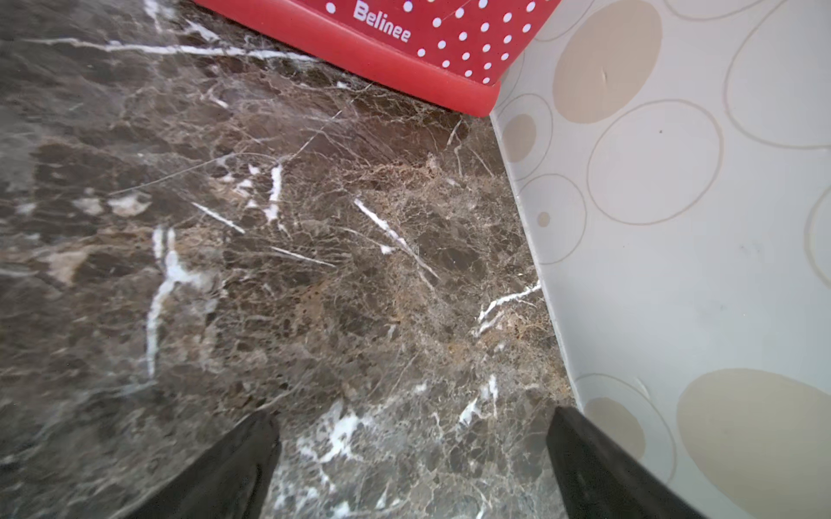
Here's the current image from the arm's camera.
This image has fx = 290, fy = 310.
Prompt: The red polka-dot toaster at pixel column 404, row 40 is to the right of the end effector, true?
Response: no

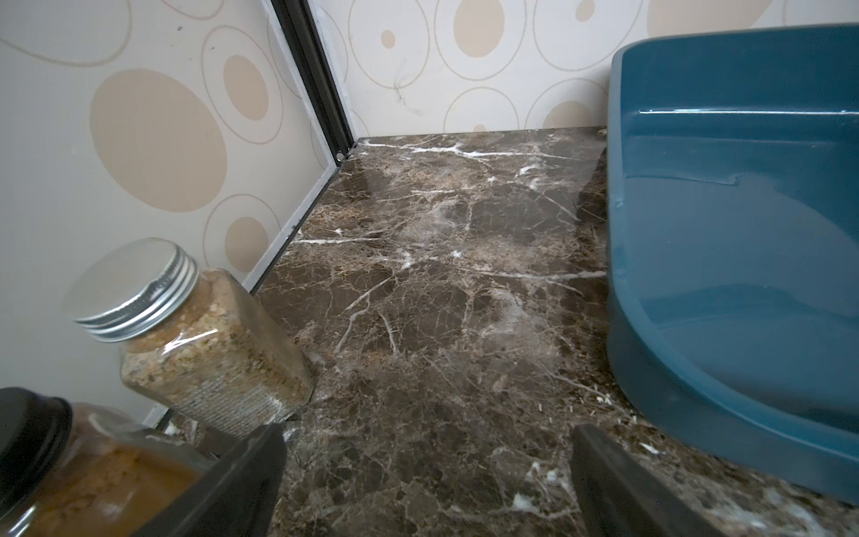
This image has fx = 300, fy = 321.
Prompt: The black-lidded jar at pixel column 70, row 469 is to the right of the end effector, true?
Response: no

